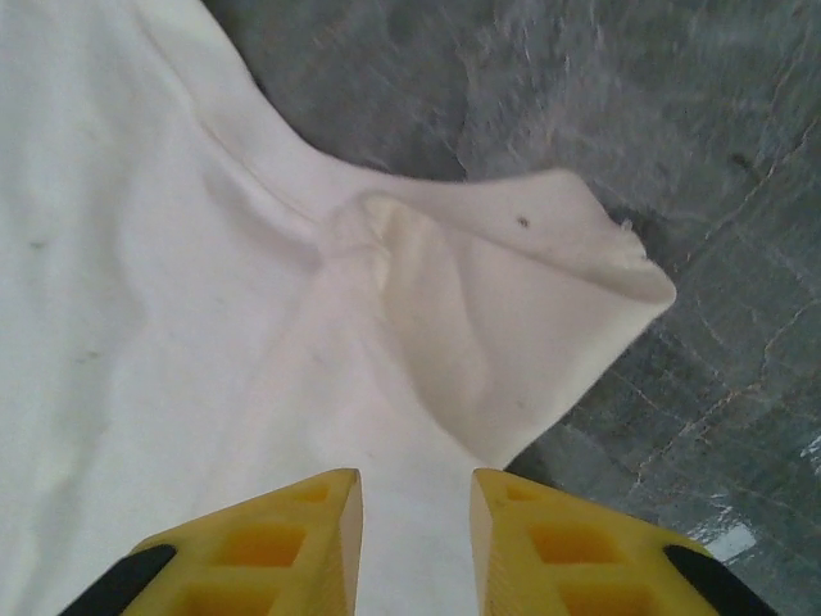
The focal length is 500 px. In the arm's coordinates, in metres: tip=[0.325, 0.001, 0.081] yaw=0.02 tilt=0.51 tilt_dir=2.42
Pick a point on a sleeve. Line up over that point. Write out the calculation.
Sleeve: pixel (513, 295)
Spot straight below the gripper: (493, 401)
Error right in the image ≈ 0.005 m
Error up in the image ≈ 0.031 m
Image right, in the arm's axes = (cos(yaw), sin(yaw)) = (cos(0.02), sin(0.02)) = (1.000, 0.020)
Image up, in the arm's axes = (-sin(yaw), cos(yaw)) = (-0.020, 1.000)
Move = error right * image right + error up * image up = 0.005 * (1.000, 0.020) + 0.031 * (-0.020, 1.000) = (0.004, 0.031) m
New position = tip + move = (0.325, 0.001) + (0.004, 0.031) = (0.329, 0.032) m
Distance to move = sqrt(0.004^2 + 0.031^2) = 0.031 m
Lined up before the move (within 0.02 m)? 0.031 >= 0.02, so no
